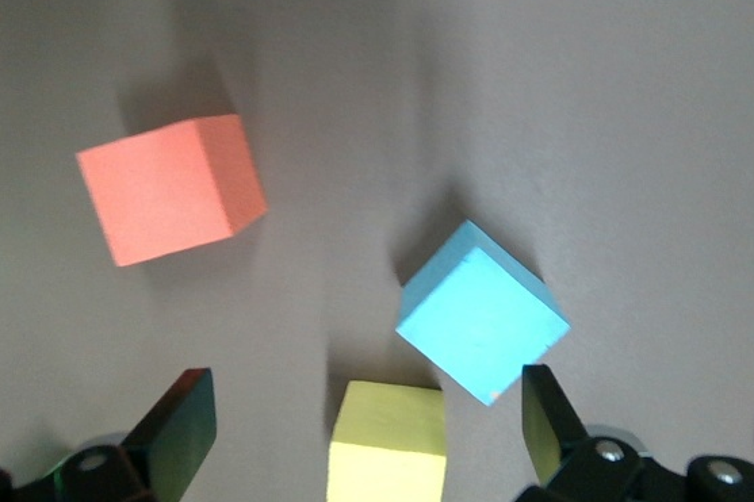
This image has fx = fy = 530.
Drawing a vertical divider line midway between the orange block near [169, 190] and the light blue block near [481, 313], which side of it is the orange block near [169, 190] on, right or left? left
If this image were mirrored left-to-right, would the light blue block near [481, 313] then be to the right or left of the orange block near [169, 190]? left
Using the usual image convention with the origin at the top-left corner, which has a smaller row index: the light blue block near [481, 313] or the orange block near [169, 190]? the orange block
Scanning this photo from bottom to top, which do you reach first, the light blue block near [481, 313] or the orange block near [169, 190]? the light blue block
